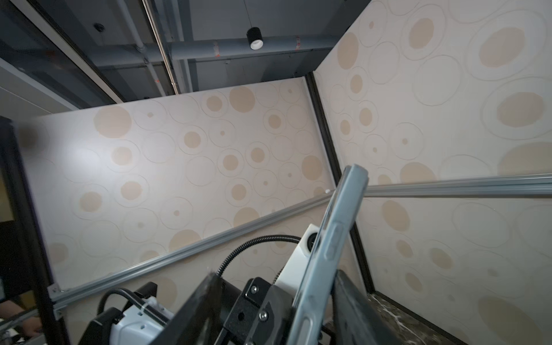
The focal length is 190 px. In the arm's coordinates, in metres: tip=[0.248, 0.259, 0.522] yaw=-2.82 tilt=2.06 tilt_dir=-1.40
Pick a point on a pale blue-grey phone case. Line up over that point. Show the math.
Pale blue-grey phone case: at (331, 245)
Spot straight below the gripper: (287, 327)
Offset right in the picture ≈ 0.031 m
Offset up in the picture ≈ -0.003 m
Picture right, in the arm's axes = (cos(yaw), sin(yaw)) = (cos(-2.82), sin(-2.82)) = (-0.949, -0.316)
Picture up, in the arm's axes = (-sin(yaw), cos(yaw)) = (0.316, -0.949)
Move = offset right * picture right + offset up * picture up = 0.031 * (-0.949, -0.316) + (-0.003) * (0.316, -0.949) = (-0.030, -0.007) m
Goal = tip + move = (0.248, 0.259) + (-0.030, -0.007) = (0.218, 0.252) m
Length of the move = sqrt((-0.030)^2 + (-0.007)^2) = 0.031 m
Lined up before moving (within 0.02 m)? 0.031 >= 0.02, so no
